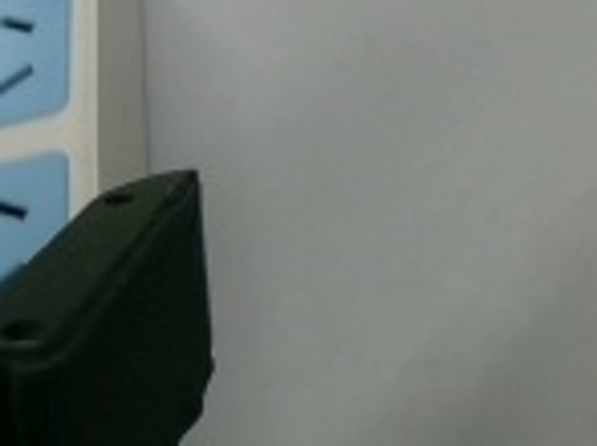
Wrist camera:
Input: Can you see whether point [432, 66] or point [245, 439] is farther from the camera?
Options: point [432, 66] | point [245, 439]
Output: point [432, 66]
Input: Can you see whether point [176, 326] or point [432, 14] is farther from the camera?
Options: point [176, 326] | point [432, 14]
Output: point [432, 14]
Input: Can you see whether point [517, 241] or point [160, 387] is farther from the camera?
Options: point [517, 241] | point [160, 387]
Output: point [517, 241]
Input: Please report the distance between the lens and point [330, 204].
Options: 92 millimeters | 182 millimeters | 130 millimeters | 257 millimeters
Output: 182 millimeters
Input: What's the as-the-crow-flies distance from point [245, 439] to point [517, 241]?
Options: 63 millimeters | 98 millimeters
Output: 63 millimeters
